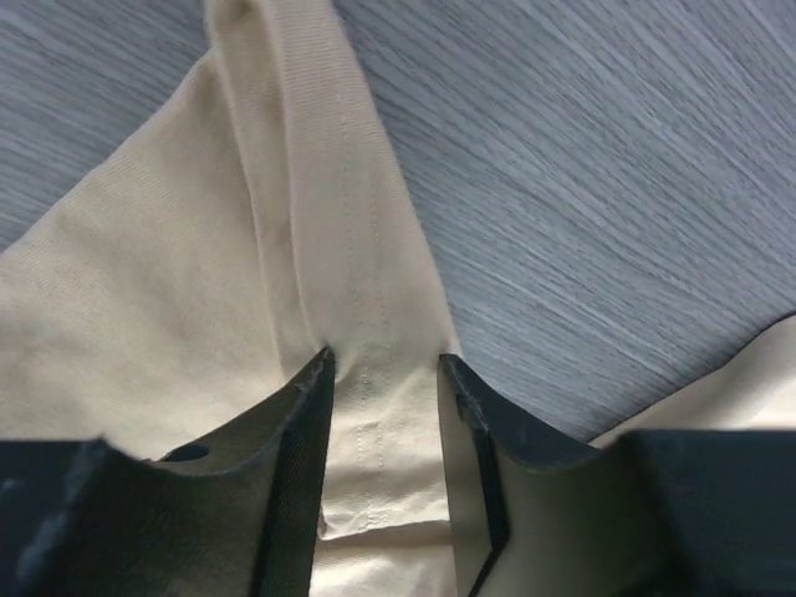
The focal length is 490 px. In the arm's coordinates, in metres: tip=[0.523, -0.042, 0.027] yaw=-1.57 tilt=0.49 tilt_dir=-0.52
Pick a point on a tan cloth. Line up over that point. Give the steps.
Tan cloth: pixel (244, 236)
Going straight down, the gripper lands at: (387, 360)
Offset right in the picture ≈ -0.037 m
Offset up in the picture ≈ 0.041 m
Picture right, in the arm's axes = (cos(yaw), sin(yaw)) = (cos(-1.57), sin(-1.57)) = (0.001, -1.000)
Picture up, in the arm's axes = (-sin(yaw), cos(yaw)) = (1.000, 0.001)
Move = offset right × picture right + offset up × picture up = -0.037 × (0.001, -1.000) + 0.041 × (1.000, 0.001) = (0.041, 0.037) m
Goal = tip + move = (0.523, -0.042) + (0.041, 0.037) = (0.564, -0.005) m
Length of the move = √(0.041² + 0.037²) = 0.055 m
Lined up already (within 0.02 m)? 0.055 ≥ 0.02, so no
